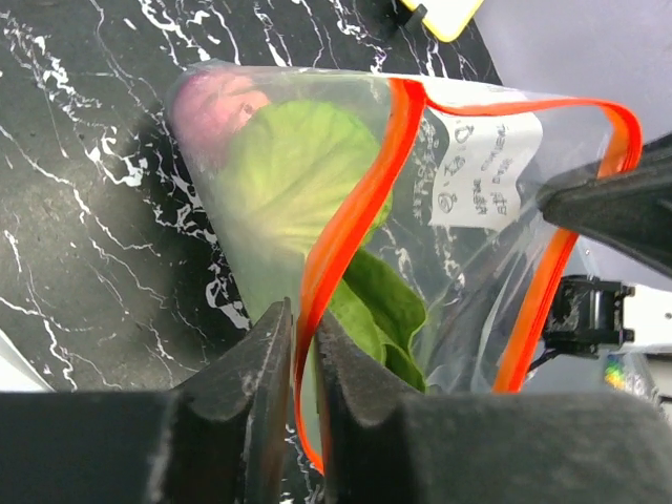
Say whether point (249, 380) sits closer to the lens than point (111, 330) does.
yes
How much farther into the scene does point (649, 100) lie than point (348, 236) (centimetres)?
47.6 cm
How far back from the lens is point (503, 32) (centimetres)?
67.3 cm
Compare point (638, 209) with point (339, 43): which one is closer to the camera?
point (638, 209)
